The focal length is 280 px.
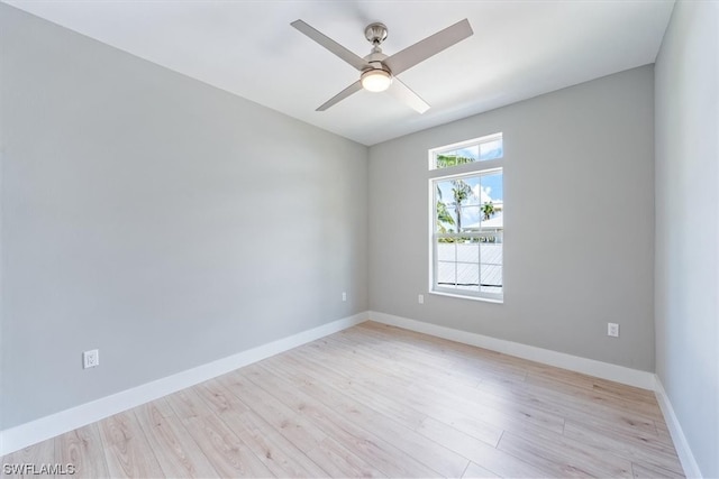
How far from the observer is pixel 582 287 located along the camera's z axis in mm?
2559

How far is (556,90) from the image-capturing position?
2678mm

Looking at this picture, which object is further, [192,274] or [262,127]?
[262,127]

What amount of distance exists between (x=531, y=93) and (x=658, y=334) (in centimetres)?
229

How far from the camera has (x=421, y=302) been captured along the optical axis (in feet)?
12.1

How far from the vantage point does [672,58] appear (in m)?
1.77

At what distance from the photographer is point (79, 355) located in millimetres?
1901

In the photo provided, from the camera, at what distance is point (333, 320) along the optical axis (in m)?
3.73

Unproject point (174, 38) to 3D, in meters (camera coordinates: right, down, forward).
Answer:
(-1.30, -1.41, 2.00)

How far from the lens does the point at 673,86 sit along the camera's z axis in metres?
1.76

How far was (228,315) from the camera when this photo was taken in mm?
2689

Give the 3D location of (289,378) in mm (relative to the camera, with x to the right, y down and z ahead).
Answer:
(-621, 1231, 2514)

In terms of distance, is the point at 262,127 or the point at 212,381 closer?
the point at 212,381

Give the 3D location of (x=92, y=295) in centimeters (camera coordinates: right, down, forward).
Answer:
(-184, 39, 196)

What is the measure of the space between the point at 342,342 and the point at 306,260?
3.48 feet

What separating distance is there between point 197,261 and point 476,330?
295 centimetres

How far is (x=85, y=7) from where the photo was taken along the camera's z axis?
172 centimetres

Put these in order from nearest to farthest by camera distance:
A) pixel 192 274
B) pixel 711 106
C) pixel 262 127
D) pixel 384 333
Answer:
1. pixel 711 106
2. pixel 192 274
3. pixel 262 127
4. pixel 384 333

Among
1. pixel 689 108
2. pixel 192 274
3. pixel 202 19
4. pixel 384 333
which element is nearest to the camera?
pixel 689 108

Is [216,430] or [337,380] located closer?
[216,430]

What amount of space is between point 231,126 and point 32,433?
8.51 ft

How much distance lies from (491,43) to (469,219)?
5.99 feet

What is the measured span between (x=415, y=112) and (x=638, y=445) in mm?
3167
